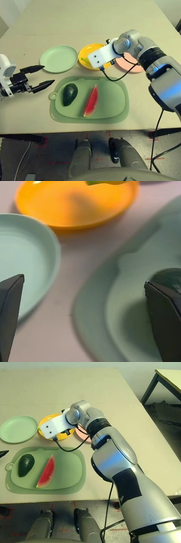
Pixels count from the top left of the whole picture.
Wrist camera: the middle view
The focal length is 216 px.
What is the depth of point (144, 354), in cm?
18.8
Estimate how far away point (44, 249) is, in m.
0.289
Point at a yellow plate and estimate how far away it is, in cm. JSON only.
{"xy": [67, 194], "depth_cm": 37.6}
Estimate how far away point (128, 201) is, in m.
0.326
